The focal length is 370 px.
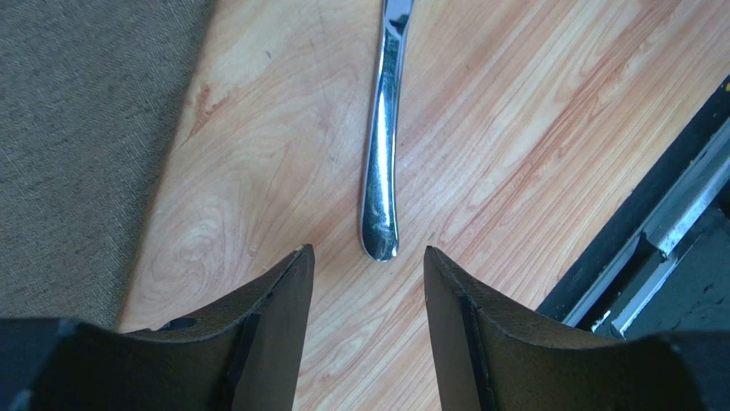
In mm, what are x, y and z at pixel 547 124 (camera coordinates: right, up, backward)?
(97, 46, -201)

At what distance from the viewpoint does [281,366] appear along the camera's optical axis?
0.317ft

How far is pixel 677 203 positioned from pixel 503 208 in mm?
127

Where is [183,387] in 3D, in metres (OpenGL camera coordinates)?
(-0.027, -0.026, -0.053)

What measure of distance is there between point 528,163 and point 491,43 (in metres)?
0.066

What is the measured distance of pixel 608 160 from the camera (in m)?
0.213

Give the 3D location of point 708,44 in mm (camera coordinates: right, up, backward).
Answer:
(201, 98, -218)

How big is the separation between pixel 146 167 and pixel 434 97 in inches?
5.34

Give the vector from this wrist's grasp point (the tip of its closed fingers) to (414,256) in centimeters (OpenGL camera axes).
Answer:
(2.4, -0.6, -4.5)

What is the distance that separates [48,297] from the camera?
6.16 inches

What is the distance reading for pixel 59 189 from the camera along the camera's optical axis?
0.152 metres

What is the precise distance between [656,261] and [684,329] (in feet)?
0.169

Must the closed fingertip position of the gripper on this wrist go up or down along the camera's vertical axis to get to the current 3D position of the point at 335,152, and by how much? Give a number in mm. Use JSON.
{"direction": "up", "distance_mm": 46}

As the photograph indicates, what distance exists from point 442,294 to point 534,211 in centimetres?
12.3

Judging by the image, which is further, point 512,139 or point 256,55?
point 512,139

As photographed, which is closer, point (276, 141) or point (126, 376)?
point (126, 376)

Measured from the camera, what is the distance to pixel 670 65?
0.703ft

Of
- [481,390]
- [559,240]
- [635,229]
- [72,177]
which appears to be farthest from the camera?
[635,229]

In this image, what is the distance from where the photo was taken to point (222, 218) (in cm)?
17.1

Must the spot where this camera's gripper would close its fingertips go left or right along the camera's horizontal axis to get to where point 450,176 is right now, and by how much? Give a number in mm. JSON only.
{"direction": "right", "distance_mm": 42}

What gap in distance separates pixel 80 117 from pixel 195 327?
0.132 m

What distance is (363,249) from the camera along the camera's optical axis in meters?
0.188

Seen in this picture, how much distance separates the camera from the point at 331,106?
0.574 ft

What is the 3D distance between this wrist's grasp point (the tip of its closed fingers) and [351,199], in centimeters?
4.2

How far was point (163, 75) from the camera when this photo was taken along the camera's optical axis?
152mm

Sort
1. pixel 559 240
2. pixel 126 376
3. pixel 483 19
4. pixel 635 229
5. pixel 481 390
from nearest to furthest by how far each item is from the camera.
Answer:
pixel 126 376 → pixel 481 390 → pixel 483 19 → pixel 559 240 → pixel 635 229

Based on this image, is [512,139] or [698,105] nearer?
[512,139]
